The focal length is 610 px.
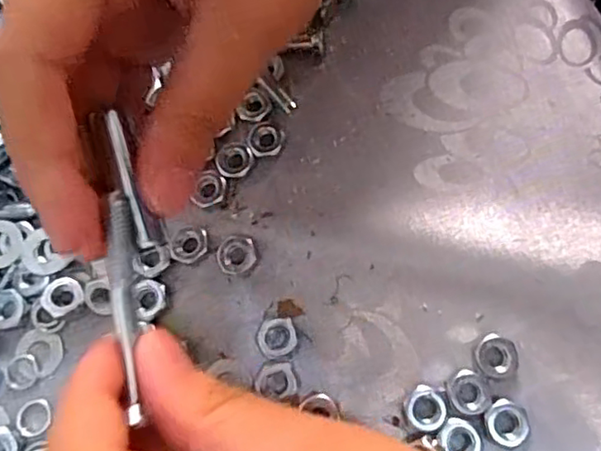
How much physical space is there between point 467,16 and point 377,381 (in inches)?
5.56

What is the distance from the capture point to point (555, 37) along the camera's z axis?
0.730 feet

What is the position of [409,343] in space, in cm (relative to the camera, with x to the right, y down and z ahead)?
(3.6, 3.8, 20.4)

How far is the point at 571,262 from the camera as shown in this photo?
0.20 metres

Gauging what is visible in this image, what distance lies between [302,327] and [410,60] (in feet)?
0.35

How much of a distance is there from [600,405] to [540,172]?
0.08 metres

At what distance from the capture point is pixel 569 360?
0.20 meters

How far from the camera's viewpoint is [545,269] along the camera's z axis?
0.655 feet

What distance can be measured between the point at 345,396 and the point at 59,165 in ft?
0.38

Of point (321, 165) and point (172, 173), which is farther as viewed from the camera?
point (321, 165)

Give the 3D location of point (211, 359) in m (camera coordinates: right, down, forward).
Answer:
(-0.029, 0.044, 0.211)

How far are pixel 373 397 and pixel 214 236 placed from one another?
0.08 m

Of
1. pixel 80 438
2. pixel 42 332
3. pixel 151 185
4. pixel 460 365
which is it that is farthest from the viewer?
pixel 42 332

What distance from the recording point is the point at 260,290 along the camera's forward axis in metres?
0.21

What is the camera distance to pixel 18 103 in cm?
12.9

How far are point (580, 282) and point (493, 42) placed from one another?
3.75 inches

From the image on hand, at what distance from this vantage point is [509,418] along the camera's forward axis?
193mm

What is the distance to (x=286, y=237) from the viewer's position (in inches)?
8.45

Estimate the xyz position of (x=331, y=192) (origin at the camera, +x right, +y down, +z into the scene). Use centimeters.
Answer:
(1.1, -1.2, 21.8)

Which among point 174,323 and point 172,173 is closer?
point 172,173

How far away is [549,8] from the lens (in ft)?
0.74

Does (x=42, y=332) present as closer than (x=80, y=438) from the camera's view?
No

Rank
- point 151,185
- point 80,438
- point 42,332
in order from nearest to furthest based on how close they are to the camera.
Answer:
point 80,438 < point 151,185 < point 42,332
